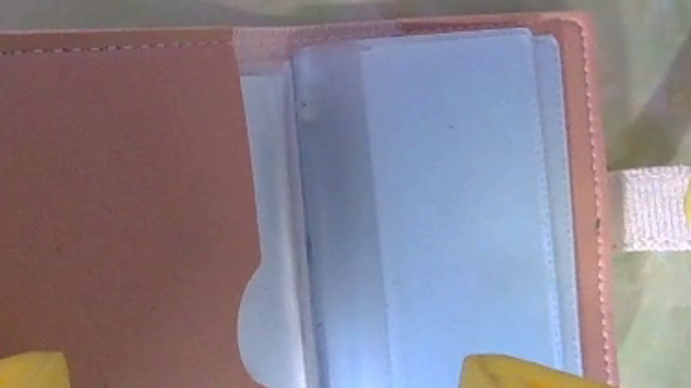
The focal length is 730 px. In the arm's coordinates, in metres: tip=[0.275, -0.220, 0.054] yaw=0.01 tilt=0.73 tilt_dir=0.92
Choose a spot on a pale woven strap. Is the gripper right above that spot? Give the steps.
Pale woven strap: pixel (647, 193)
Where the gripper would land: (198, 312)
Gap right in the image ≈ 0.126 m
Gap up in the image ≈ 0.016 m
Image right, in the arm's axes = (cos(yaw), sin(yaw)) = (cos(0.01), sin(0.01)) = (1.000, 0.010)
Image up, in the arm's axes = (-sin(yaw), cos(yaw)) = (-0.010, 1.000)
Move = gap right · image right + gap up · image up = 0.126 · (1.000, 0.010) + 0.016 · (-0.010, 1.000) = (0.126, 0.017) m
Goal = tip + move = (0.275, -0.220) + (0.126, 0.017) = (0.401, -0.203) m
Distance to move = √(0.126² + 0.017²) = 0.127 m
Lined up (within 0.02 m)? 0.127 ≥ 0.02, so no
